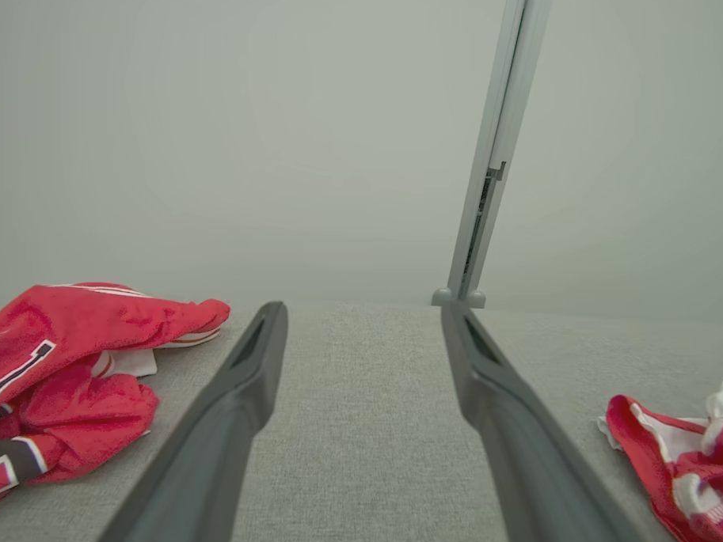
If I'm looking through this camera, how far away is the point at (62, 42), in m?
0.598 meters
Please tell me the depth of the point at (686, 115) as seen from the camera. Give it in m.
0.671 meters
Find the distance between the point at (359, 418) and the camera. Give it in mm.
269 millimeters
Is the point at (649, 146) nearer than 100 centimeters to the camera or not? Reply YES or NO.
YES
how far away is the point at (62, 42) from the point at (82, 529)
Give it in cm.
71.0 centimeters
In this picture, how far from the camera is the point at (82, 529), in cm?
18.8 centimeters
